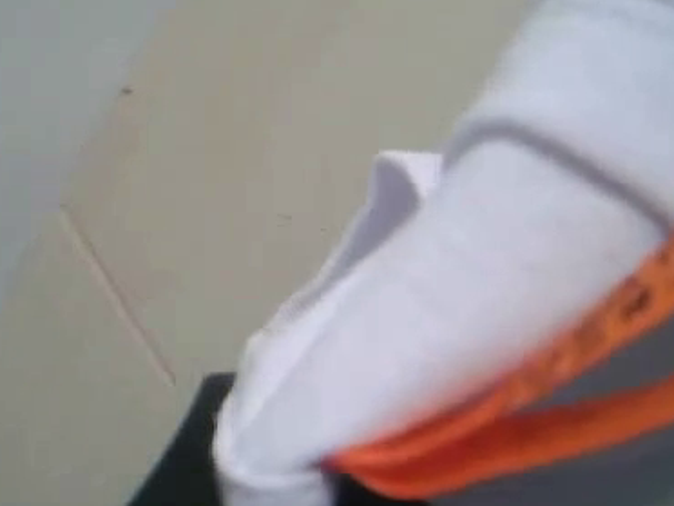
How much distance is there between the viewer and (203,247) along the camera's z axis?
64.6cm

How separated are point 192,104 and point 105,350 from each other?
0.216m

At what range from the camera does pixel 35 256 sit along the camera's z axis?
0.781m

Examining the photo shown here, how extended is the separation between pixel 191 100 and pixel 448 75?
0.730 ft

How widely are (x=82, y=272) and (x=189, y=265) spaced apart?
132 millimetres

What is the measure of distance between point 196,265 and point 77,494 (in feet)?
0.785

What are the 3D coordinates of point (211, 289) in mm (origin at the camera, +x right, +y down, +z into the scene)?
(-91, 26, 642)

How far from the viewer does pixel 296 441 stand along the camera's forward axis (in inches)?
3.79

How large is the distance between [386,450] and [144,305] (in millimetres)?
612

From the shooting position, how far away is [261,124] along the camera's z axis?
61.1 cm

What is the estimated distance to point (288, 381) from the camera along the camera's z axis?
0.344 ft

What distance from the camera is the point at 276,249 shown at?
602 mm

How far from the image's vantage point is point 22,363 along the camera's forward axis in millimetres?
792

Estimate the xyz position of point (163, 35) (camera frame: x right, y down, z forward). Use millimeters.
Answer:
(-134, -169, 678)

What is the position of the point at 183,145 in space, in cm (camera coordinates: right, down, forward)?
(-11.5, -8.0, 66.1)

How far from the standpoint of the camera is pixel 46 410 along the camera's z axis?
769mm

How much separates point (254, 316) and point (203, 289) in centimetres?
5.4

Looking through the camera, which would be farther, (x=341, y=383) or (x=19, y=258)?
(x=19, y=258)

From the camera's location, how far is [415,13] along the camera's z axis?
532 mm

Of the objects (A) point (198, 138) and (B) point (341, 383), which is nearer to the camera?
(B) point (341, 383)

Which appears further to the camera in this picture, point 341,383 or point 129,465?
point 129,465
